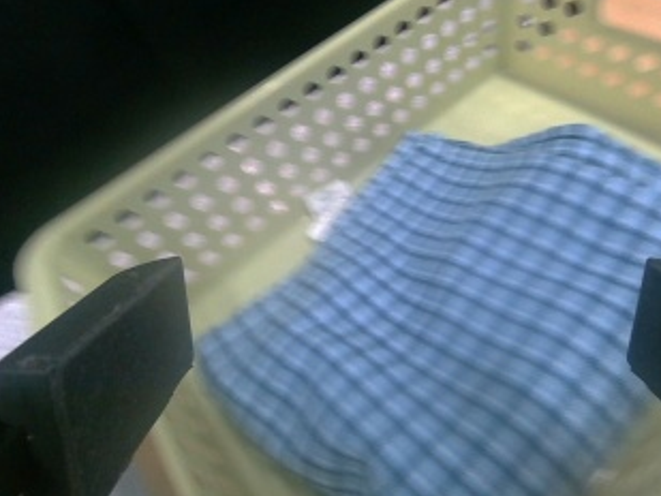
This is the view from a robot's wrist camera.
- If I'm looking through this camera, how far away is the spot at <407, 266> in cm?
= 20.5
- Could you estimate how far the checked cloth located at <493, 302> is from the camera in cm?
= 16.7
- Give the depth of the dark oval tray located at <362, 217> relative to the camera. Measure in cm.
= not found
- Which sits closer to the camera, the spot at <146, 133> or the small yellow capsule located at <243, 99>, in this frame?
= not visible
